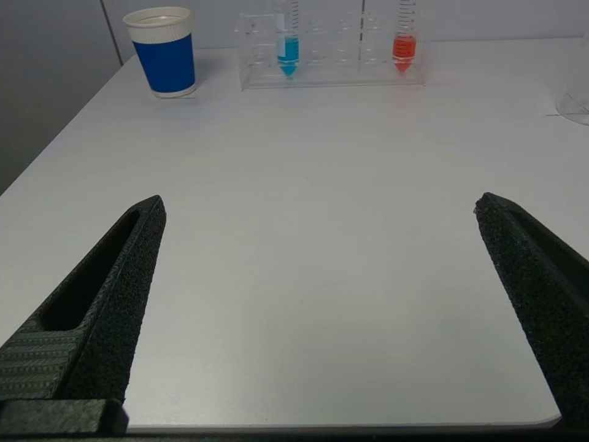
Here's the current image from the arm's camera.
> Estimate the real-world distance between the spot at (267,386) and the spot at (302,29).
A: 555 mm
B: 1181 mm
A
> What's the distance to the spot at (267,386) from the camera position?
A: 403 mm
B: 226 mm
B
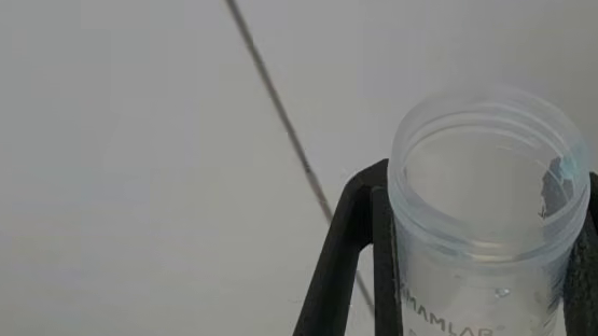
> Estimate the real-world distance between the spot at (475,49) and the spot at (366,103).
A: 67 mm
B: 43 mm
A
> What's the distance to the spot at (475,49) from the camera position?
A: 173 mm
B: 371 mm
B
